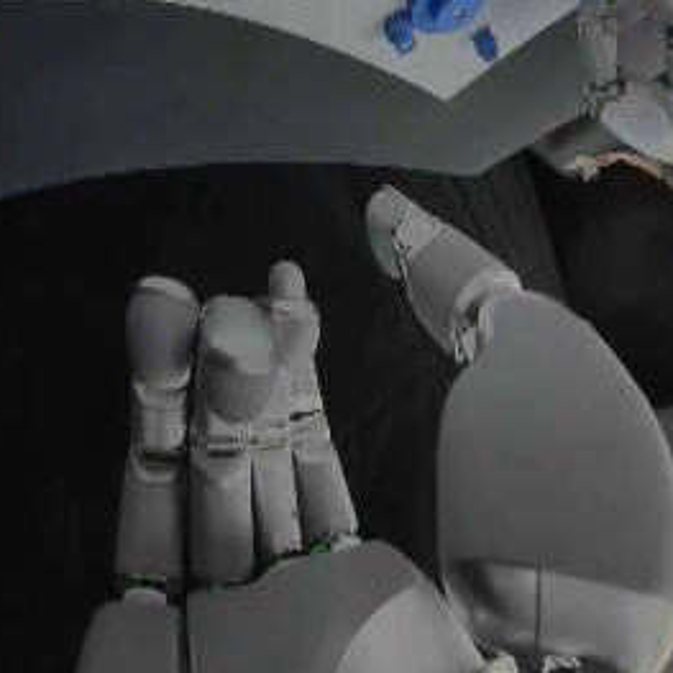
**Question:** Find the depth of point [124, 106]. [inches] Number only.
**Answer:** 7.1

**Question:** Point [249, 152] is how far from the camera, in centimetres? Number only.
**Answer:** 30.9

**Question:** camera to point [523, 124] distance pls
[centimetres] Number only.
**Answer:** 53.8

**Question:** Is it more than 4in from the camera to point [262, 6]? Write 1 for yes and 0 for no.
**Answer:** 1

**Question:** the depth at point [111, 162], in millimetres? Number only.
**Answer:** 220

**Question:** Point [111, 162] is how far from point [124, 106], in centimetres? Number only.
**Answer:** 5.5

